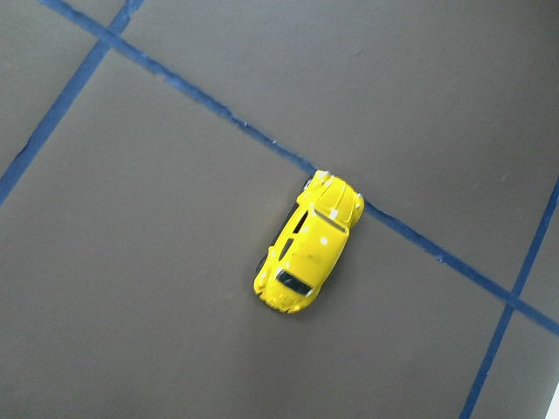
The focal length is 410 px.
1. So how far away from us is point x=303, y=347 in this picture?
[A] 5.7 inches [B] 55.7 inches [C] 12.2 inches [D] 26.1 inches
C
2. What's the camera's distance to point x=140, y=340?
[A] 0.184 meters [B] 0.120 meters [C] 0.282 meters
C
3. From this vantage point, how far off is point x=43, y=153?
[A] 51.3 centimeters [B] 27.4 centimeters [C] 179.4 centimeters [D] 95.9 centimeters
B
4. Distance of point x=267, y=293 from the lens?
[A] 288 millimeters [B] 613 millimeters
A
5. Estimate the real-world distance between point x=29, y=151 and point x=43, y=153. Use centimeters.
0.8 centimeters.
